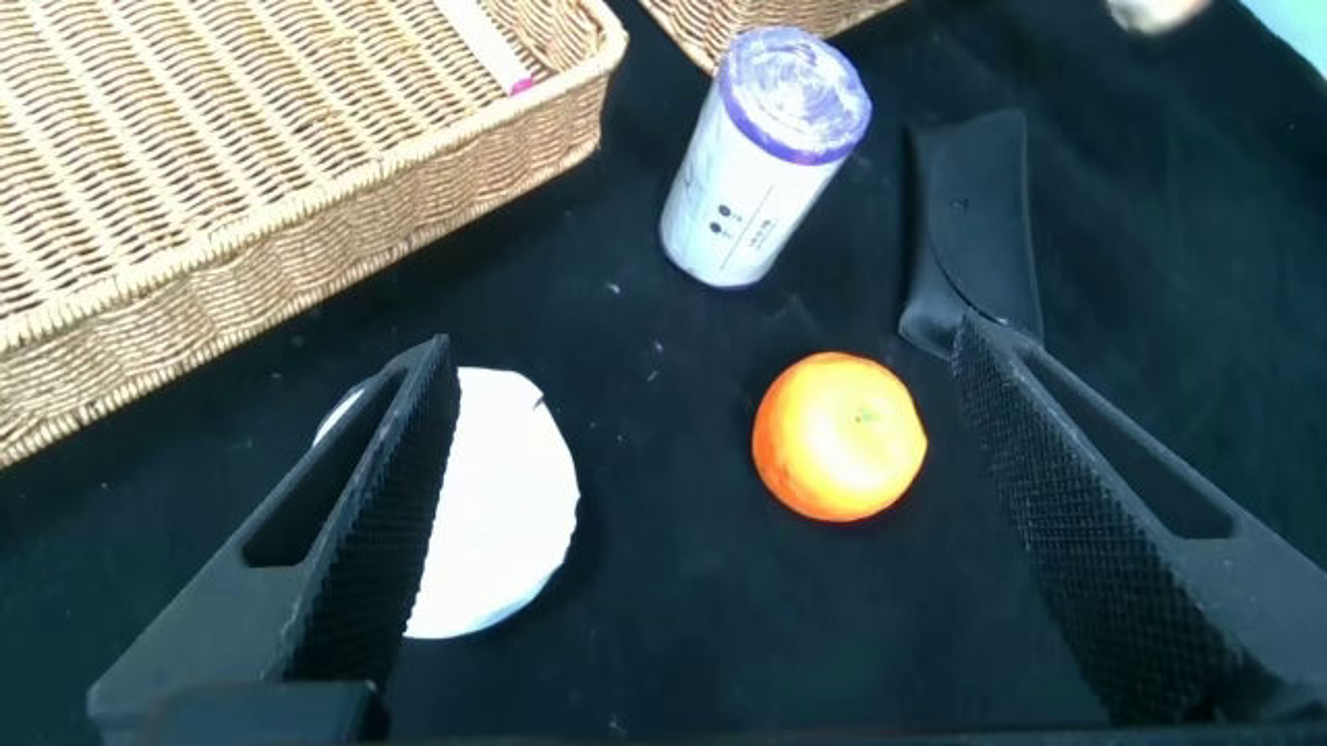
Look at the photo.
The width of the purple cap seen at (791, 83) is 6.2 centimeters.
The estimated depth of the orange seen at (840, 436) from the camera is 27.9 centimeters.
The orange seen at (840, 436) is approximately 7.2 centimeters in width.
